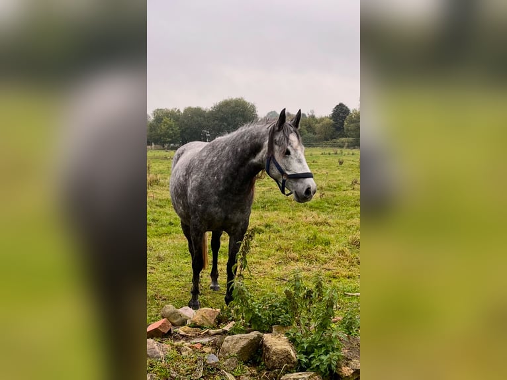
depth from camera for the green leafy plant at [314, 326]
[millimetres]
4236 mm.
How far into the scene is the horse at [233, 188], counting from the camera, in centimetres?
492.5 cm.
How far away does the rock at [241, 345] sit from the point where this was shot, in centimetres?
427.4 cm.
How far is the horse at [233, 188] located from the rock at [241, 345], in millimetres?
1397 mm.
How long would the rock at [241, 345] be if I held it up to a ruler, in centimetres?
35.9 cm.
